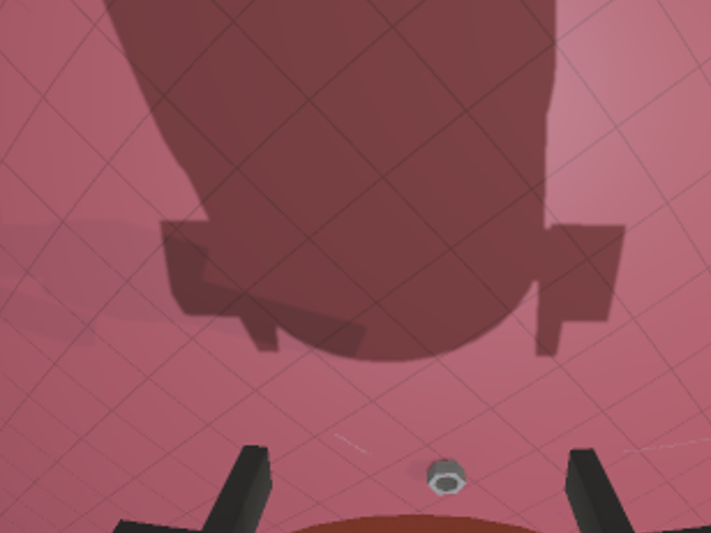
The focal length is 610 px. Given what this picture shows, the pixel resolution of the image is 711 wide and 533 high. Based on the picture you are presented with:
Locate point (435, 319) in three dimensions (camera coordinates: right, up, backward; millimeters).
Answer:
(19, -13, -144)

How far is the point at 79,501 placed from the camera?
20.3 centimetres

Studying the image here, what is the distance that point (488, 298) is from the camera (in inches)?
5.48

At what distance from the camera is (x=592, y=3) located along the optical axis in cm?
10.3

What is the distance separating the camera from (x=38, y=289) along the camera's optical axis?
15.3cm

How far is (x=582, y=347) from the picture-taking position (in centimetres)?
14.4

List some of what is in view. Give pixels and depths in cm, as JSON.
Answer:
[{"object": "nut", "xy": [446, 483], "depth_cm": 17.1}]

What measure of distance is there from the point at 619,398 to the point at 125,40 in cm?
15.0

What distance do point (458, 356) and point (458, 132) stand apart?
0.057 meters

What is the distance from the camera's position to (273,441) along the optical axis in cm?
17.1

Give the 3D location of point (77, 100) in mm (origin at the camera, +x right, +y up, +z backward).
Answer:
(-63, 36, -124)

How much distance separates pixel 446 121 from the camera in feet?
0.390

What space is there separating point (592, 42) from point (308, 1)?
0.056m

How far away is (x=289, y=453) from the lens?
0.568 feet
